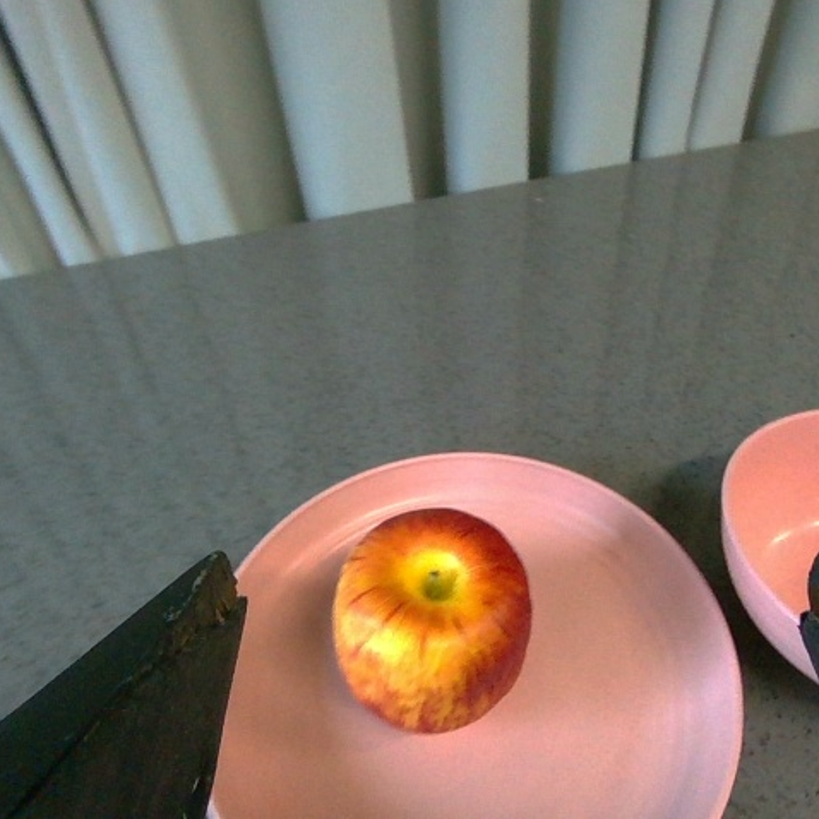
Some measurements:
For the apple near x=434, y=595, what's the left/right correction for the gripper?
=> 1.3 cm left
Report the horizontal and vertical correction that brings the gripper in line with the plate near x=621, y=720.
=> 5.5 cm right / 15.1 cm down
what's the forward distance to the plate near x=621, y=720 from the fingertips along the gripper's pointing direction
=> roughly 8.3 cm
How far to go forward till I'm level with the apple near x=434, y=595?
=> roughly 8.5 cm
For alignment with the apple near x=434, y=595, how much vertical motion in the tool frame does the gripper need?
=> 9.1 cm down
